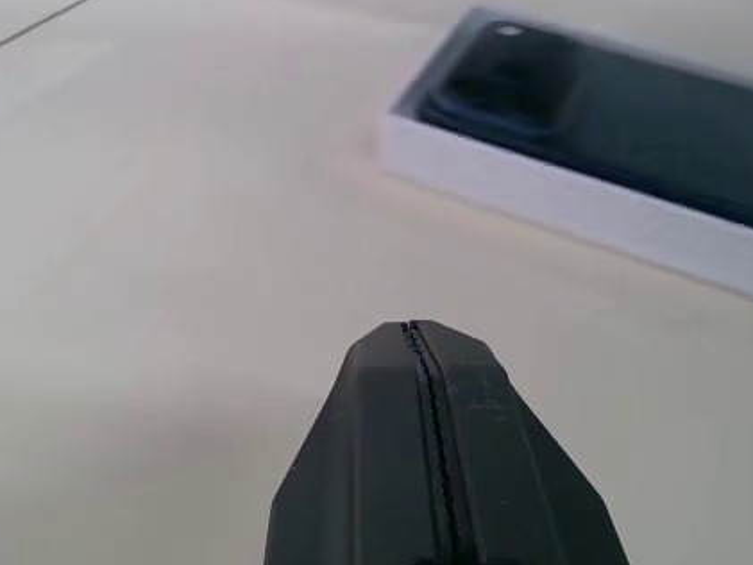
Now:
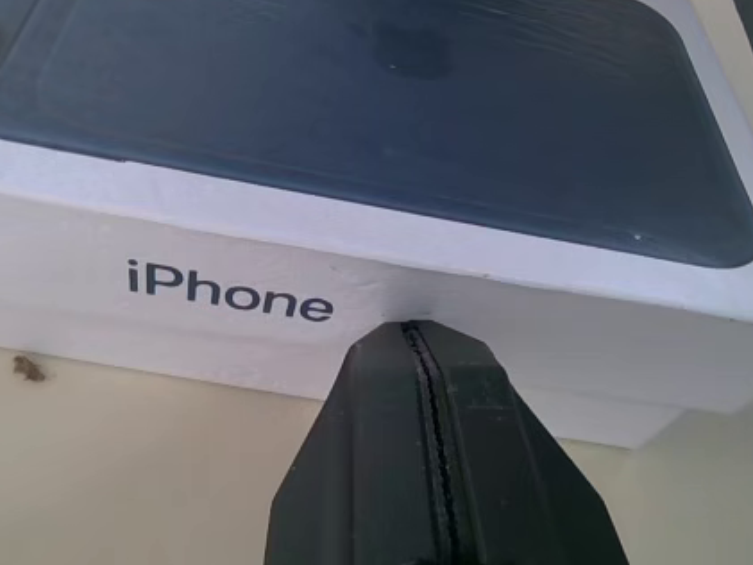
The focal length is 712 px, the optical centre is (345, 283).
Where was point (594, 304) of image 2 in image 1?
out of view
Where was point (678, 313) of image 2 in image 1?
out of view
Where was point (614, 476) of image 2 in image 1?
out of view
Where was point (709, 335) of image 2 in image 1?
out of view
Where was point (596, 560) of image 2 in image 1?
on the gripper
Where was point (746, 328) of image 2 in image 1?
out of view
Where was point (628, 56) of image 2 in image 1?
out of view
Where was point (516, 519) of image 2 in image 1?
on the gripper
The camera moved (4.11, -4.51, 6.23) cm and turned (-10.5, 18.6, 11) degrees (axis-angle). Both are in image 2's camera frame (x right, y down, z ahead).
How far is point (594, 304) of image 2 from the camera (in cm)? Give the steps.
Same point in image 1: out of view, so can't triangulate
Depth by eye ~ 9.3 cm
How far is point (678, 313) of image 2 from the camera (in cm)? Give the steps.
Same point in image 1: out of view, so can't triangulate
Depth by eye ~ 9.5 cm
